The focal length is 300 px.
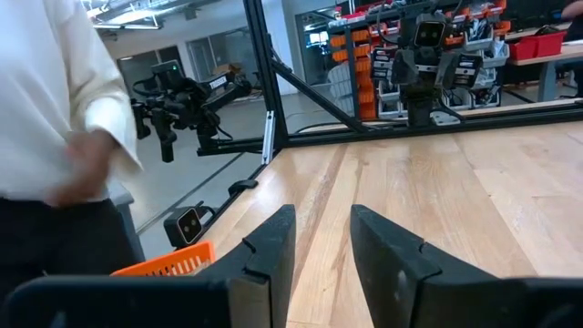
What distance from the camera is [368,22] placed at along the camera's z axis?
2.46 m

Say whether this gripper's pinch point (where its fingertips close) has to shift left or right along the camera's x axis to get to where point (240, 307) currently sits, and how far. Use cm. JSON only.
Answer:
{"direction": "left", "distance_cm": 1.8}

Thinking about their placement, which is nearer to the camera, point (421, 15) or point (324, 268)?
point (324, 268)

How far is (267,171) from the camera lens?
662mm

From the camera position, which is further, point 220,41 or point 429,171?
point 220,41

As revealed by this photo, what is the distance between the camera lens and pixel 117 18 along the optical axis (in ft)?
14.22

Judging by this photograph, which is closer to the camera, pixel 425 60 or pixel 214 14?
pixel 425 60

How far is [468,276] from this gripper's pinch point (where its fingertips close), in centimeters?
5.6

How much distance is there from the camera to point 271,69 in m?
0.74

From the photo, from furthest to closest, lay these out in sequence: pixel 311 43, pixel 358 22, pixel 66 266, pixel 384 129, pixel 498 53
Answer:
1. pixel 311 43
2. pixel 358 22
3. pixel 498 53
4. pixel 384 129
5. pixel 66 266

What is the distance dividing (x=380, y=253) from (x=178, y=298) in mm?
57

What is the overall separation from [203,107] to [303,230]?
0.54 metres

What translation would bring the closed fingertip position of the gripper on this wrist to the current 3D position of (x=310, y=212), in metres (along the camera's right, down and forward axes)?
(0.015, 0.052, 0.352)

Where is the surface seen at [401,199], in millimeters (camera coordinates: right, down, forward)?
(162, 49, 445)

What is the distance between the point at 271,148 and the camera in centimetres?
73.6

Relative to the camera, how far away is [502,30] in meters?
1.86

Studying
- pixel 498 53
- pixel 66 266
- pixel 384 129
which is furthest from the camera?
pixel 498 53

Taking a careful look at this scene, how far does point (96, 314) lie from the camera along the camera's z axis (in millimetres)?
36

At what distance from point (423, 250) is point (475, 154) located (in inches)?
22.29

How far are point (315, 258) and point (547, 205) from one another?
0.981 feet

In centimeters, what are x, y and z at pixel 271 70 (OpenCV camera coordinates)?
(-5.6, -24.2, 74.0)

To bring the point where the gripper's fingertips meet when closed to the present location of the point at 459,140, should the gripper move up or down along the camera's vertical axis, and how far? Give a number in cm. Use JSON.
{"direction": "up", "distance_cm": 7.4}

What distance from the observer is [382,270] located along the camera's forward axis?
78mm

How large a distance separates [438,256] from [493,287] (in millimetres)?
27

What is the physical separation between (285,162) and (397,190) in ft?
0.97

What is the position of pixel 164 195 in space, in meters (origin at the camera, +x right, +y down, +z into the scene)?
(-1.101, 0.239, 2.503)

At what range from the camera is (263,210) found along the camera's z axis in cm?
49.6
